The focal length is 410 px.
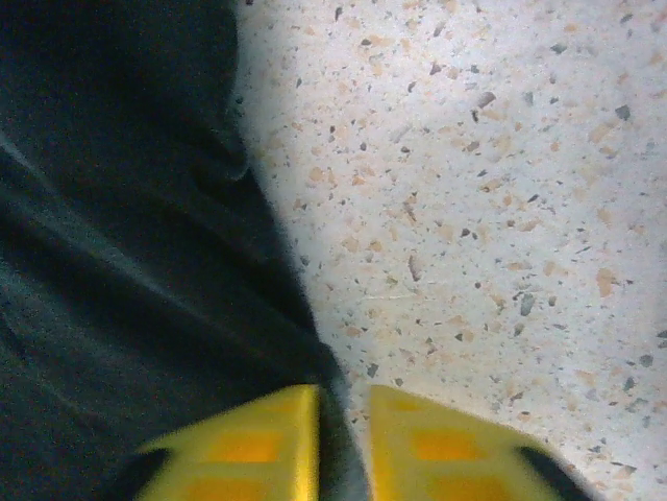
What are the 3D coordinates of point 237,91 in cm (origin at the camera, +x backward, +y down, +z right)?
(-10.0, -4.0, -2.4)

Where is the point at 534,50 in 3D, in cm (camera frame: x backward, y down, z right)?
(-8.1, -4.1, 4.0)

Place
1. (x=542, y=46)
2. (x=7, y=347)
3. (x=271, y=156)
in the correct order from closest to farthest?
(x=542, y=46) → (x=271, y=156) → (x=7, y=347)

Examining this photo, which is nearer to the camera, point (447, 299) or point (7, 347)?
point (447, 299)

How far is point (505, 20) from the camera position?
0.082m

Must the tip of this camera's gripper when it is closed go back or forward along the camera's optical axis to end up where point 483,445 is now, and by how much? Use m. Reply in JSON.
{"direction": "back", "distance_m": 0.029}

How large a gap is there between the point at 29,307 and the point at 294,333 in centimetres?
8.5

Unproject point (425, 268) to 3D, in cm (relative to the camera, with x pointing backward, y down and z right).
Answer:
(-9.8, 0.3, 2.2)

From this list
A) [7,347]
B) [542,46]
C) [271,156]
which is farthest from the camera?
[7,347]

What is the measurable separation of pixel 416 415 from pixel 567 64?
0.244ft

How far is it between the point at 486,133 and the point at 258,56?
0.056 meters

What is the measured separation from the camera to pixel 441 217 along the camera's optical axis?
9.4cm

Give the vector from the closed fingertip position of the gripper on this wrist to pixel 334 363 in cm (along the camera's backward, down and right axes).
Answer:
(-1.8, -0.5, -0.2)

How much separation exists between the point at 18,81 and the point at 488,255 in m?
0.114

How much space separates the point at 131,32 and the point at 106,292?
0.222ft

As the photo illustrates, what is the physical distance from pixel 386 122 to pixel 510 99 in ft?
0.086

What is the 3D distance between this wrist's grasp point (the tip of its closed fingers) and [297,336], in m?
0.022

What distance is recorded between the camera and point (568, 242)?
3.45 inches

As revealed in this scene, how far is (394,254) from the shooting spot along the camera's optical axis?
0.325 feet

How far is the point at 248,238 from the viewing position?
103 mm

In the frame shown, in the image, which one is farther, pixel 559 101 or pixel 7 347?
pixel 7 347

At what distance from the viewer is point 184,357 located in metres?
0.112

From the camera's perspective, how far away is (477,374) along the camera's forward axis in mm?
100

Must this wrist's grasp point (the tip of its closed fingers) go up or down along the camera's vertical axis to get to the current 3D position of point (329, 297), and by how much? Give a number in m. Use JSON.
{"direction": "up", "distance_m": 0.023}

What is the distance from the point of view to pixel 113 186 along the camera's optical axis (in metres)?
0.098

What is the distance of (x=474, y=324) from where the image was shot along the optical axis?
0.320 feet
